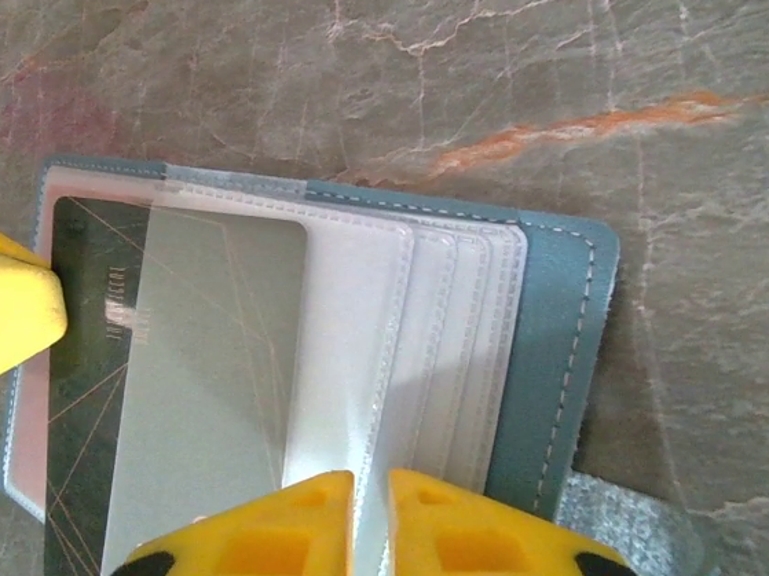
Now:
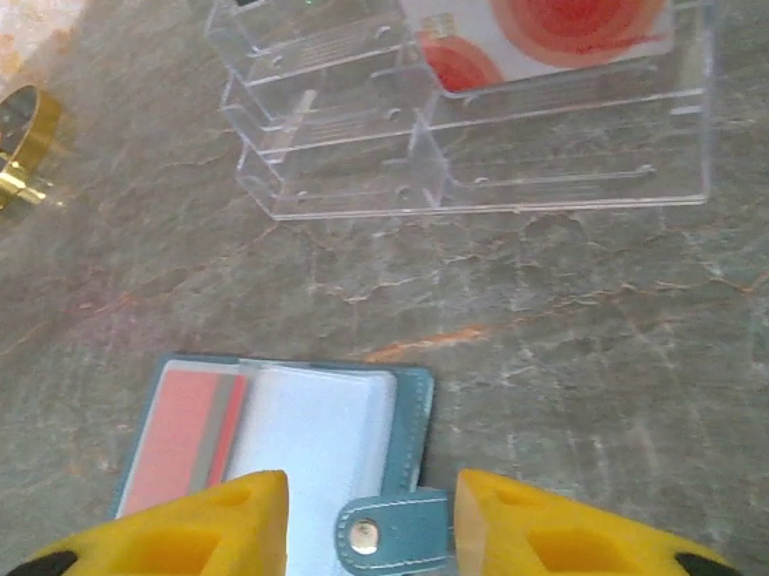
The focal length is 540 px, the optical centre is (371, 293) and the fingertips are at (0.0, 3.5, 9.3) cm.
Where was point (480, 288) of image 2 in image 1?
[722, 10]
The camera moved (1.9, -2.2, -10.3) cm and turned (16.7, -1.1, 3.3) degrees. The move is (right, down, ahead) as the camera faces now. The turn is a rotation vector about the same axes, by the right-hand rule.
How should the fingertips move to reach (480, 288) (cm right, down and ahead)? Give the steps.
In image 1: (722, 10)
Lens distortion: small
Without the rotation = (722, 10) rotated by (-16.7, 1.1, -3.3) degrees = (689, 169)
Parallax in x = 689 - 480 = 209 px
Pixels from centre = 689 - 371 = 318 px
Depth = (focal length * move right - pixels from centre * move ahead) / parallax = (540 * 1.9 - 318 * (-10.3)) / 209 = (1026 - (-3275.4)) / 209 = 4301.4 / 209 = 20.6 cm
Right of the camera = (x - centre x) * depth / focal length = (480 - 371) * 20.6 / 540 = 4.2 cm
Down from the camera = (y - centre y) * depth / focal length = (288 - 293) * 20.6 / 540 = -0.2 cm
From the fingertips = (right, down, depth) - fingertips = (4.2, -0.2, 20.6) - (0.0, 3.5, 9.3) = (4.2, -3.7, 11.3) cm
Would closing now pinch that exact spot? no
